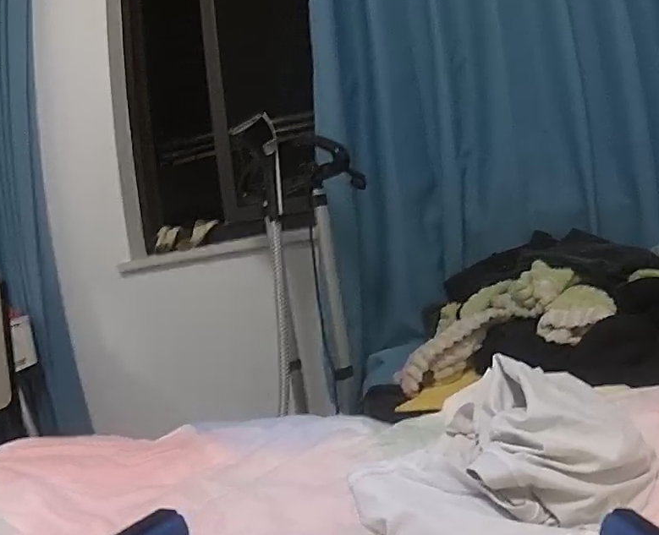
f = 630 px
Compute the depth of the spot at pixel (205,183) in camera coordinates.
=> 2015 mm
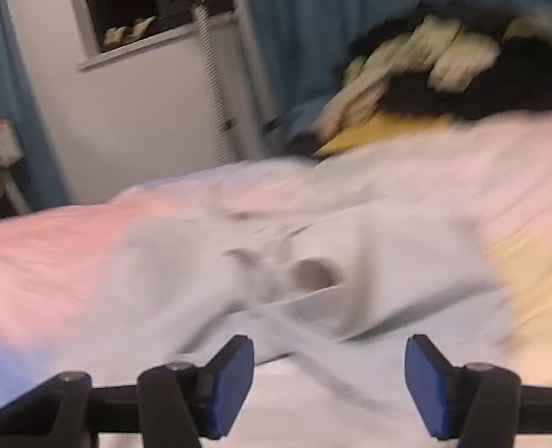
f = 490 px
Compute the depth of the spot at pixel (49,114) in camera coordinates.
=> 1818 mm
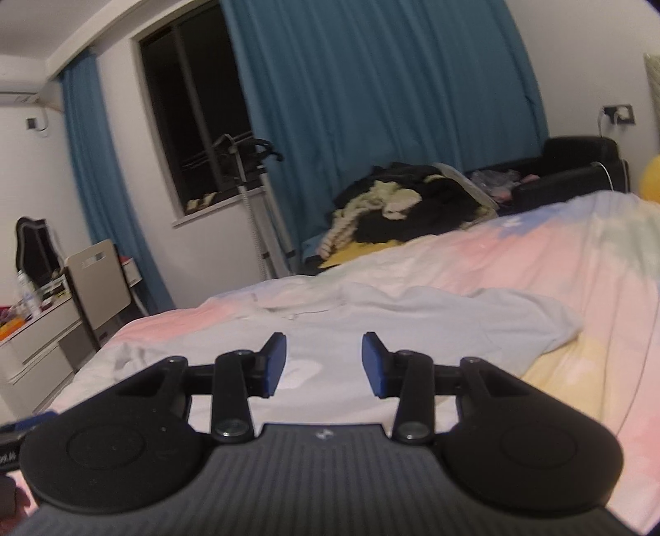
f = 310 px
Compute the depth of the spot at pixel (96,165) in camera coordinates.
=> 1563 mm
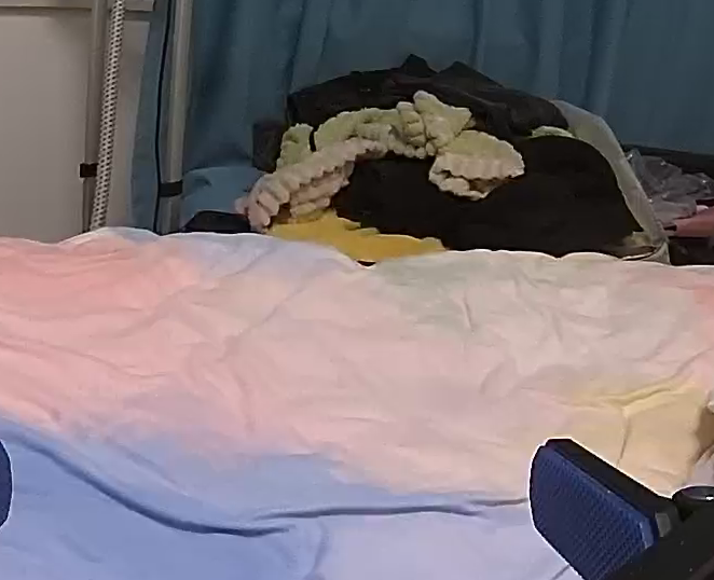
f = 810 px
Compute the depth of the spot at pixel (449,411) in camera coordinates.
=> 535 mm
